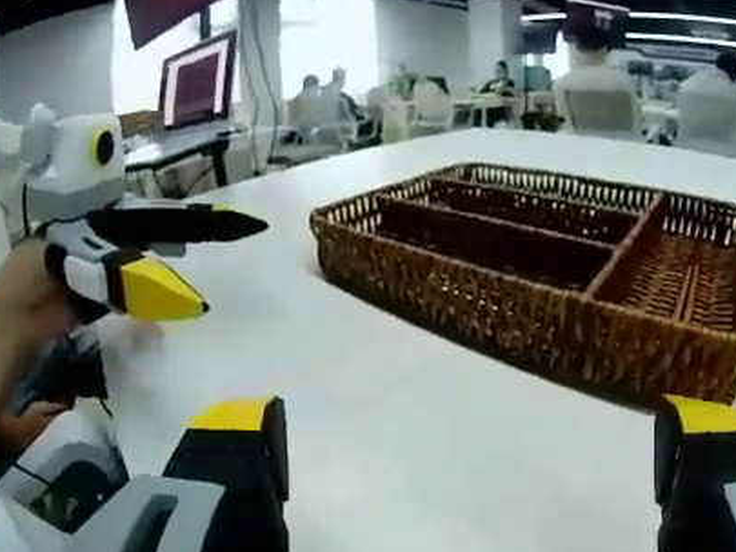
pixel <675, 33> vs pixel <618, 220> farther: Pixel <675, 33>
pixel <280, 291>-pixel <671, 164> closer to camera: Pixel <280, 291>
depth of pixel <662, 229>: 12 inches
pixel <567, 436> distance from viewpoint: 6 inches
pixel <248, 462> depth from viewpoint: 3 inches
